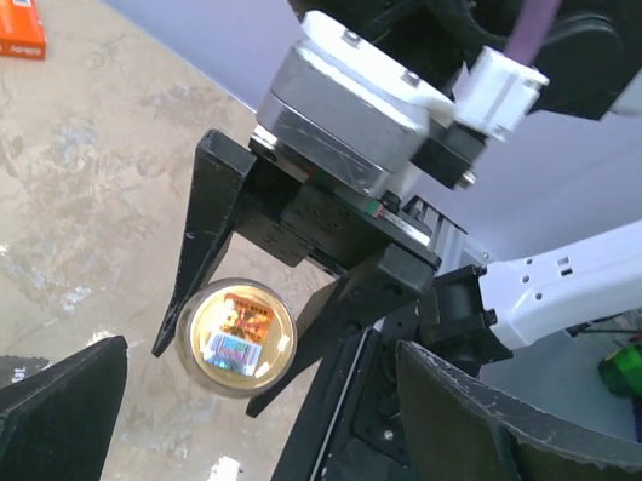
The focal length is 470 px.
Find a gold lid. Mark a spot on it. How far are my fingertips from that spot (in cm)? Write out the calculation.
Where the fingertips would meet: pixel (259, 351), depth ~ 14.8 cm
Gold lid: pixel (235, 335), depth ~ 16.6 cm
Ahead = object depth - fingertip depth = 16.6 - 14.8 = 1.8 cm
Right of the fingertips ~ -0.9 cm
Down from the fingertips ~ -0.3 cm
Distance = sqrt(ahead**2 + right**2 + down**2) = sqrt(1.8**2 + (-0.9)**2 + (-0.3)**2) = 2.0 cm
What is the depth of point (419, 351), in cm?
12.8
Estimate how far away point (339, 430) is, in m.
0.451
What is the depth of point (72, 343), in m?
0.386
